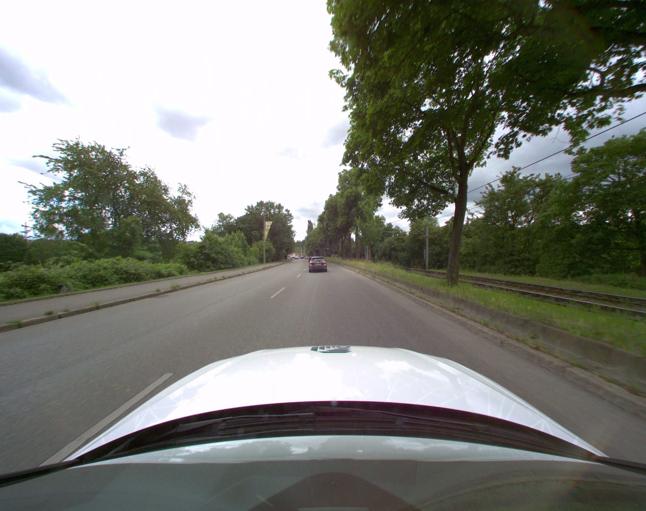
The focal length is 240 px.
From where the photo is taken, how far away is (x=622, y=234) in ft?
54.7

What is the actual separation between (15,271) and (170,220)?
27754 mm

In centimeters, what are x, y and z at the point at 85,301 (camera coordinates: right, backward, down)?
(-805, -803, 154)

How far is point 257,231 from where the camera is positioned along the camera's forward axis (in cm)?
6079

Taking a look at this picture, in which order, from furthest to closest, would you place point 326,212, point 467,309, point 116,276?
point 326,212 > point 116,276 > point 467,309

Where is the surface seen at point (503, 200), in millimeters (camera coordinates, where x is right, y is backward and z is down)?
(17616, -24139, -5220)

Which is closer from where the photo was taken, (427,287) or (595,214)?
(427,287)

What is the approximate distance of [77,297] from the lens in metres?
8.63

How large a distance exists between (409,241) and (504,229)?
23015 millimetres

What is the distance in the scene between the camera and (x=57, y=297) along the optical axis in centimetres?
854

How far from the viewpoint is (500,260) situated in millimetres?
25522

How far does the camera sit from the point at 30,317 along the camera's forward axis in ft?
19.7

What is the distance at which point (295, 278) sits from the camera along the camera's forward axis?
54.1ft

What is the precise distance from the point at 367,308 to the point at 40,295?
11944 millimetres

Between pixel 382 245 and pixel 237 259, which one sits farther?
pixel 382 245

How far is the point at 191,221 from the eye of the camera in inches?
1366

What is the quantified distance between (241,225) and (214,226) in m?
13.4

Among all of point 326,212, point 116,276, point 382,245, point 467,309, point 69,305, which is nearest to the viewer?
point 467,309

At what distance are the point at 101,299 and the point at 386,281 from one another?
1126cm

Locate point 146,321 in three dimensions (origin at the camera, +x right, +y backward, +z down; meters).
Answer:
(-4.42, -5.91, 1.64)

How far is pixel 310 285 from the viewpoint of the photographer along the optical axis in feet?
42.1

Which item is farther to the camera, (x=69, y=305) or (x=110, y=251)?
(x=110, y=251)

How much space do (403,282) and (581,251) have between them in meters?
17.8
